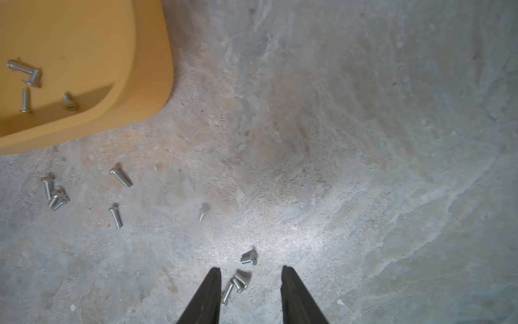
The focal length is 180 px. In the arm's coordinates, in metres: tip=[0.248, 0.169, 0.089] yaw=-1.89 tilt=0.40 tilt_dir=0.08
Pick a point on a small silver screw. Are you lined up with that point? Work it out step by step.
Small silver screw: pixel (116, 171)
Where the gripper would land: (265, 219)
Gap right in the image ≈ -0.152 m
Gap up in the image ≈ 0.040 m
Image right, in the arm's axes = (cos(yaw), sin(yaw)) = (cos(-1.89), sin(-1.89)) = (-0.314, -0.949)
Image up, in the arm's axes = (-sin(yaw), cos(yaw)) = (0.949, -0.314)
Move = gap right × image right + gap up × image up = -0.152 × (-0.314, -0.949) + 0.040 × (0.949, -0.314) = (0.086, 0.132) m
Goal = tip + move = (0.248, 0.169) + (0.086, 0.132) = (0.334, 0.301) m
Length of the move = √(0.086² + 0.132²) = 0.158 m
Lined up (within 0.02 m)? 0.158 ≥ 0.02, so no
